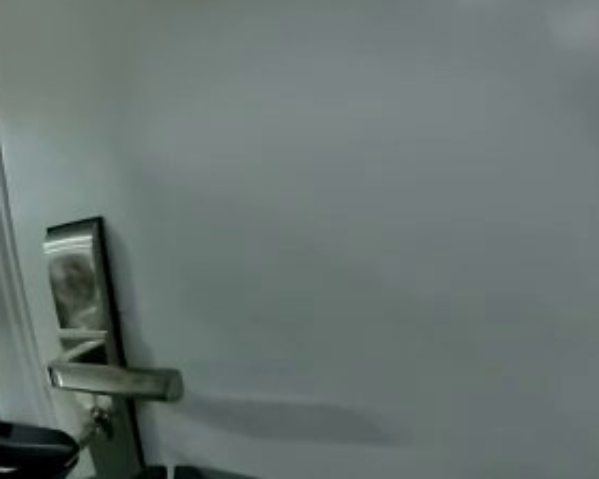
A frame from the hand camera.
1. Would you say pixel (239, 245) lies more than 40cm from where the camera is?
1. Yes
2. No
2. No
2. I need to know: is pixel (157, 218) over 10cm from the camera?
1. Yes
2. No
1. Yes
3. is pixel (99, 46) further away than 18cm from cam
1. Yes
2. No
1. Yes
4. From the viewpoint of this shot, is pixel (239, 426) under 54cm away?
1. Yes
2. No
1. Yes
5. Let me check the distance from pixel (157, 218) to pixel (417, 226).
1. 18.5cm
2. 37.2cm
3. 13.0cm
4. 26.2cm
1. 18.5cm
